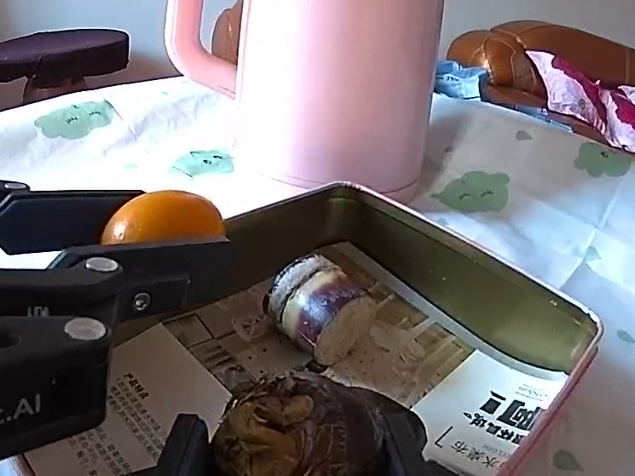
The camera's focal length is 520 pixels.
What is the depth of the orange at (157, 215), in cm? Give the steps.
True size: about 3.2 cm
Edge pixels: (110, 219), (219, 212)
Size in the image = sqrt((219 - 110)^2 + (219 - 212)^2) = 109 px
Depth = focal length * true size / size in the image = 520 * 3.2 / 109 = 15.3 cm
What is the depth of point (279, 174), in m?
0.34
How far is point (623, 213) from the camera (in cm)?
32.2
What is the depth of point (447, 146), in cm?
40.0
